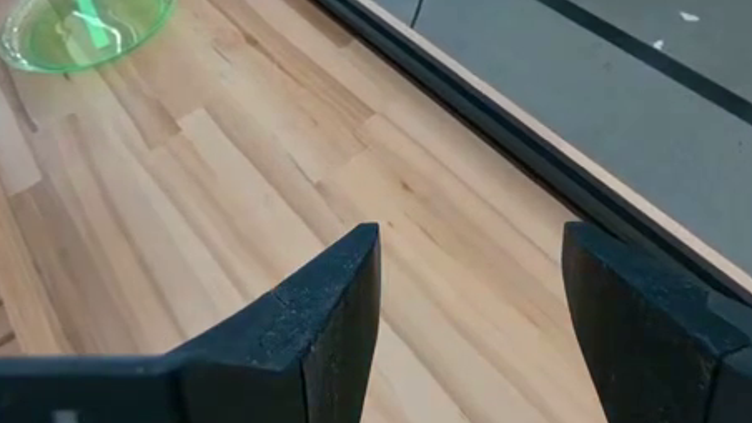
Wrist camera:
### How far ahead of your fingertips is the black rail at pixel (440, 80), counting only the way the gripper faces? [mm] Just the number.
305

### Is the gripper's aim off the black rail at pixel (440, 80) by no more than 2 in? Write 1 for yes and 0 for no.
1

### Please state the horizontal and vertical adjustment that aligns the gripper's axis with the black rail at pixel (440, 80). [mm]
1 left and 40 down

